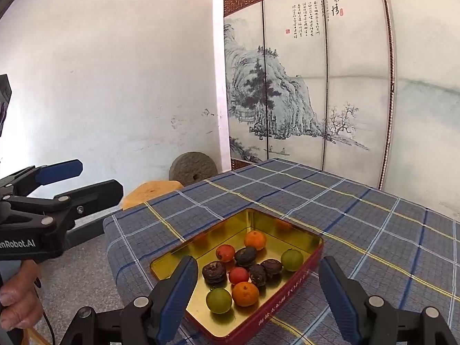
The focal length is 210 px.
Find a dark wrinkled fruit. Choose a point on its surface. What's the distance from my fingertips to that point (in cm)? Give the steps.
Where the fingertips would meet: at (259, 262), depth ≈ 12.9 cm
Dark wrinkled fruit: at (214, 272), depth ≈ 31.1 cm
Forward = object depth - fingertip depth = 31.1 - 12.9 = 18.2 cm
Right of the fingertips ≈ -6.8 cm
Down from the fingertips ≈ 6.9 cm
Straight-line distance = sqrt(forward^2 + right^2 + down^2) = sqrt(18.2^2 + (-6.8)^2 + 6.9^2) = 20.6 cm
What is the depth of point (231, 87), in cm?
162.7
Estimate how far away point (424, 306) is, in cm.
23.1
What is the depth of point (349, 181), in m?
0.674
